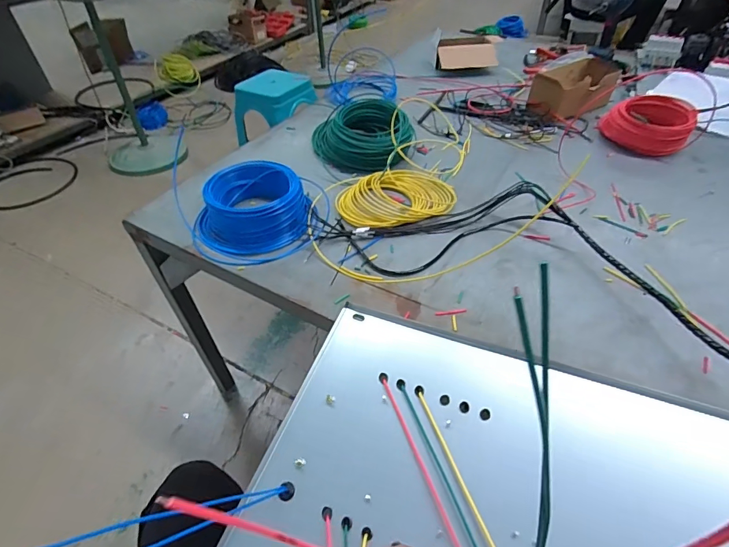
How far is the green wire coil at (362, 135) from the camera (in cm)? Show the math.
Edge pixels: (311, 135), (415, 135)
True size ≈ 23.7 cm
Apparent size = 415 - 311 = 104 px
Focal length ≈ 410 px
Distance from the camera = focal length * true size / apparent size = 410 * 23.7 / 104 = 93.4 cm
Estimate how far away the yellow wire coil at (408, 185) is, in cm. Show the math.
Edge pixels: (336, 210), (452, 187)
True size ≈ 23.4 cm
Apparent size = sqrt((452 - 336)^2 + (210 - 187)^2) = 118 px
Distance from the camera = focal length * true size / apparent size = 410 * 23.4 / 118 = 81.3 cm
